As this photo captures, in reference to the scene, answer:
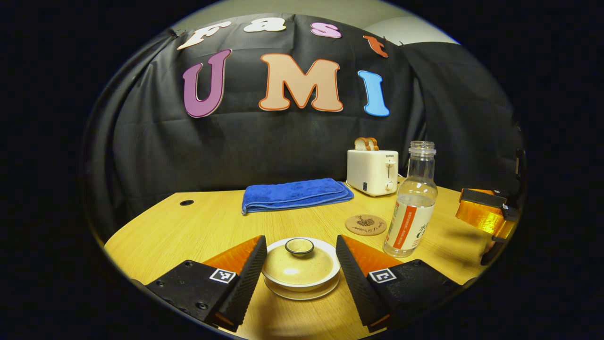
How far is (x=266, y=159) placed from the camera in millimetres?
559

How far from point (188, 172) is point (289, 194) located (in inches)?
17.38

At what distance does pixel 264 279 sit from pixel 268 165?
478 mm

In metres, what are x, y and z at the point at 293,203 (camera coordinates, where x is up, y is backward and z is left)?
(-0.094, -0.400, 0.021)

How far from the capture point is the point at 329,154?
59.8cm

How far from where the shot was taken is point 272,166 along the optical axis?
570 millimetres

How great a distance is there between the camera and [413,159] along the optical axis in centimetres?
14.9

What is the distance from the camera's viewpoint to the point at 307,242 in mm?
128

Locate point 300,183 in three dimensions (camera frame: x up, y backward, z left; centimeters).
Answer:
(-4.7, -56.0, 0.2)

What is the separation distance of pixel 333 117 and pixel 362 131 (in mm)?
151

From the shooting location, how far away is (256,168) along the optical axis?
56.0 centimetres

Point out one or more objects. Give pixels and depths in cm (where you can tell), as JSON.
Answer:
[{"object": "folded blue towel", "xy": [294, 195], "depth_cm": 44.8}, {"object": "saucer", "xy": [302, 290]}, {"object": "wooden table", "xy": [198, 226], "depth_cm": 26.6}, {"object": "teacup", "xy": [301, 271], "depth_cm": 10.3}, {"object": "toaster", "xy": [373, 172], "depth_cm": 41.9}]

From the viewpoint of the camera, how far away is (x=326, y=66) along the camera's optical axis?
0.489 meters

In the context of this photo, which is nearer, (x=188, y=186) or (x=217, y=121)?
(x=217, y=121)

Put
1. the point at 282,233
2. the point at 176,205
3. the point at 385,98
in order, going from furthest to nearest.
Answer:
the point at 385,98 > the point at 176,205 > the point at 282,233

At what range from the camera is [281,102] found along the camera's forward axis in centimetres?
49.6

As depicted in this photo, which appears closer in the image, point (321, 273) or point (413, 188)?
point (321, 273)

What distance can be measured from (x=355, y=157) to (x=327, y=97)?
0.970 ft
